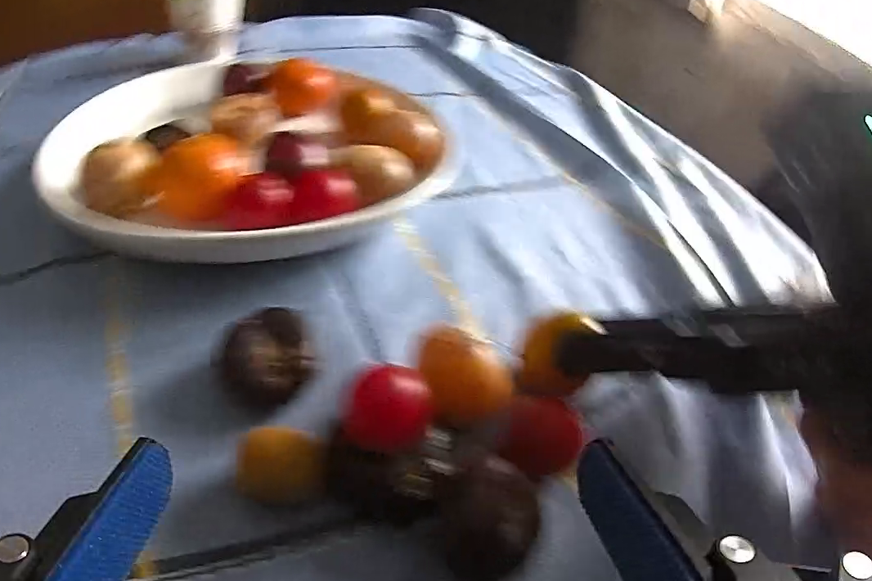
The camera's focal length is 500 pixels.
1. Is a gripper opening of 10 mm too small to fit around the dark fruit near x=264, y=361?
Options: Yes | No
Yes
2. For reaching the white oval plate near x=168, y=95, does the dark fruit near x=264, y=361 go up or down in the picture?
Options: down | up
up
3. What depth direction, closer to the camera or farther from it, takes the dark fruit near x=264, y=361 to the white oval plate near x=168, y=95?
Options: closer | farther
farther
4. The dark fruit near x=264, y=361 is the target. Does the paper cup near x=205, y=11 need to go farther from the camera or closer to it to reach it? Answer with one word.
Options: farther | closer
closer
5. Moving the dark fruit near x=264, y=361 toward the paper cup: up or down, as seen in the picture?
Options: down | up
up
